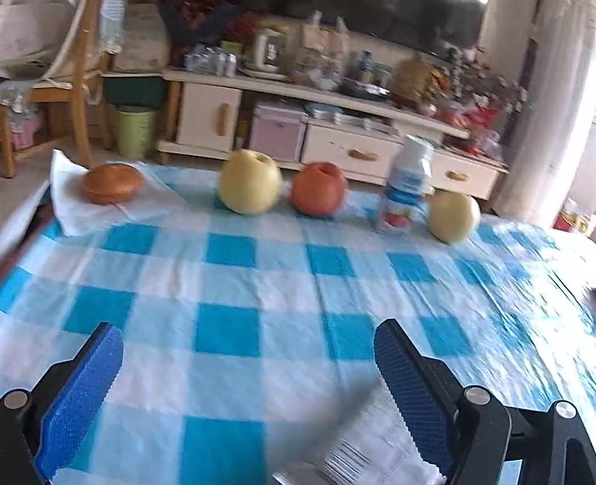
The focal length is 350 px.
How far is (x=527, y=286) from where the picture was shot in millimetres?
445

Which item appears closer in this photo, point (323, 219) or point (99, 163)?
point (323, 219)

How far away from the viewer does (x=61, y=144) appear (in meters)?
1.427

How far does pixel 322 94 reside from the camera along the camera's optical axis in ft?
4.507

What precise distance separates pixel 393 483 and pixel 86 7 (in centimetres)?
142.5

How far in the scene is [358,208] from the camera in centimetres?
51.7

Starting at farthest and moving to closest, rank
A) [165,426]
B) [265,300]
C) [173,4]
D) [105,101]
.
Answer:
[105,101], [173,4], [265,300], [165,426]

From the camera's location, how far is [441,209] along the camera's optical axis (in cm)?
47.2

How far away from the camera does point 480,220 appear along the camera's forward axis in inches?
23.50

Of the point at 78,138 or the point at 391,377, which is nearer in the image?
the point at 391,377

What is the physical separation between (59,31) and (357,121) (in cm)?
130.5

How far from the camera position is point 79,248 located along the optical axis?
30.6cm

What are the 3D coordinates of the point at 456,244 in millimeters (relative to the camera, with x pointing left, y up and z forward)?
(-241, -4, 493)

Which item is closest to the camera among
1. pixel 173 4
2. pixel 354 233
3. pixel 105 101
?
pixel 354 233

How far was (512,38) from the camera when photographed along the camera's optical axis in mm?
1482

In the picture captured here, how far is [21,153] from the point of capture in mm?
1222

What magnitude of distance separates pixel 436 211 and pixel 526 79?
1.778 meters

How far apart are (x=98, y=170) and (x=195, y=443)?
1.128 ft

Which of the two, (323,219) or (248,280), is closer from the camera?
(248,280)

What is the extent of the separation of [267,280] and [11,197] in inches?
50.63

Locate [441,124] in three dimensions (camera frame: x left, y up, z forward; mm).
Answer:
(-690, 538, 1477)

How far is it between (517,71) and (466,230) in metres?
1.836

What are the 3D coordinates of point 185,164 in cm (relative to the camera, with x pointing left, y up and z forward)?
(49.3, 34.6, 145.8)
